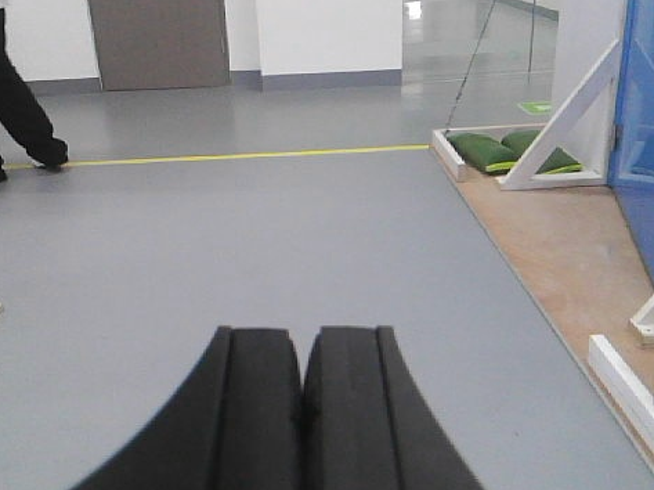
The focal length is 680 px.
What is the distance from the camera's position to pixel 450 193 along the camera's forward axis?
8.861 ft

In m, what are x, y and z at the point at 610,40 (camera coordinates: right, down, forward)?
(1.038, -0.750, 2.511)

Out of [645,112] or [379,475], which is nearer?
[379,475]

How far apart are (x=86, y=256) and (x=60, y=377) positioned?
70.0cm

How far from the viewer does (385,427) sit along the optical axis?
0.10 meters

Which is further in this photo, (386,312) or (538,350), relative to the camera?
(386,312)

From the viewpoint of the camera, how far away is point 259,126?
372.7 cm

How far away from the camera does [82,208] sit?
2.72 metres

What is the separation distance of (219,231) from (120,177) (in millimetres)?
829

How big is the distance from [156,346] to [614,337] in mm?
1155

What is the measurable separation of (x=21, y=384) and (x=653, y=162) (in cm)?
181.5

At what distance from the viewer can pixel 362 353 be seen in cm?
11.5

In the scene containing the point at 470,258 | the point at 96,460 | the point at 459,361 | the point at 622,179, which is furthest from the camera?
the point at 622,179

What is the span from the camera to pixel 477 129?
3.21 metres

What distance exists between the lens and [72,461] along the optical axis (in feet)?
4.66

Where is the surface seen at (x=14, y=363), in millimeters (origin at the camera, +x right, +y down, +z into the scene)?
(-795, 299, 1749)

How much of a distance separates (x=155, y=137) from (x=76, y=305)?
1.78 m

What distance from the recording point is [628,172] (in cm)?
236.2

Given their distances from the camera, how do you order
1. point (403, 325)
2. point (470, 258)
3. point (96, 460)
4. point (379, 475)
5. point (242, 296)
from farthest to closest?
1. point (470, 258)
2. point (242, 296)
3. point (403, 325)
4. point (96, 460)
5. point (379, 475)

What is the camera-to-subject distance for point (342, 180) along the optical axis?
2.89 meters

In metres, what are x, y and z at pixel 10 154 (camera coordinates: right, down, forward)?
(-1.611, -0.461, 3.426)

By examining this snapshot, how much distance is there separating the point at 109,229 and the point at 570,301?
1.60 meters

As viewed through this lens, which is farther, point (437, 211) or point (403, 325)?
point (437, 211)
